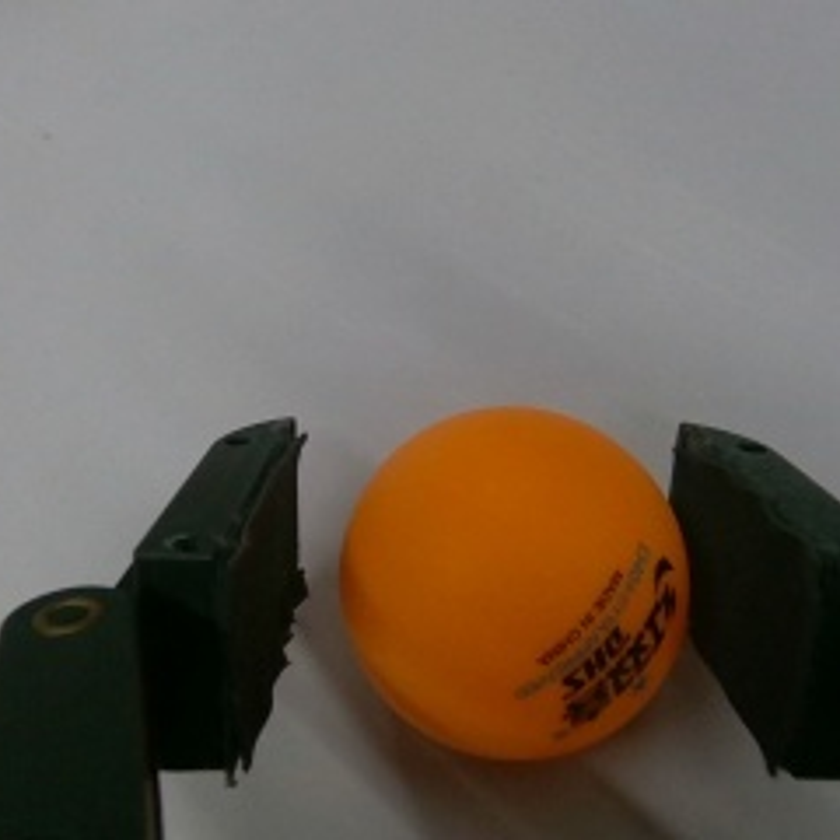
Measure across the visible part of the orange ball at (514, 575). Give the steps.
Actual size ≈ 3.8 cm
Opposite edges: (514, 407), (514, 761)
Size in the image = 761 − 407 = 354 px
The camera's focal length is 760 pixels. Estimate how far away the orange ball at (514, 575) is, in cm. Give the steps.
Distance from the camera = focal length × actual size / size in the image = 760 × 3.8 / 354 = 8.2 cm
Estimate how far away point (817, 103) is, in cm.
14.8
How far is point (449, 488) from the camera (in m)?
0.082
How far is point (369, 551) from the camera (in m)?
0.085
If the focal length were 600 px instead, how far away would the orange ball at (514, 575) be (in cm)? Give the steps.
Distance from the camera = focal length × actual size / size in the image = 600 × 3.8 / 354 = 6.4 cm
